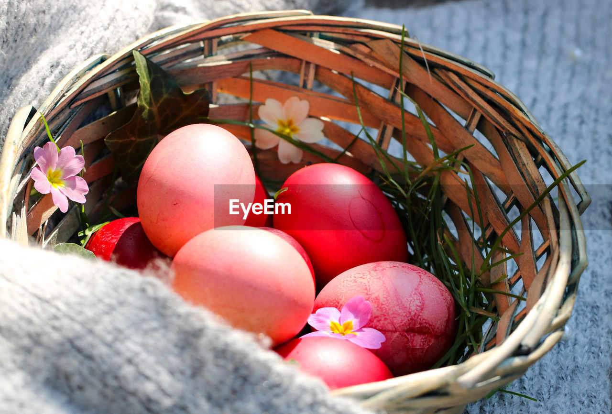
**Find the depth of the red easter egg at (246, 279).**
24.2 centimeters

**Find the depth of the green leaf at (153, 116).**
32.2 centimeters

**Find the depth of the pink primrose flower at (347, 323).**
26.5 centimeters

**Find the depth of the spot at pixel (579, 28).**
45.0 centimeters

**Find the depth of the dyed egg at (400, 312).**
26.7 centimeters

**Find the depth of the spot at pixel (577, 106).**
42.2 centimeters

**Which one is closer up, the spot at pixel (227, 352) or the spot at pixel (391, 298)?**
The spot at pixel (227, 352)

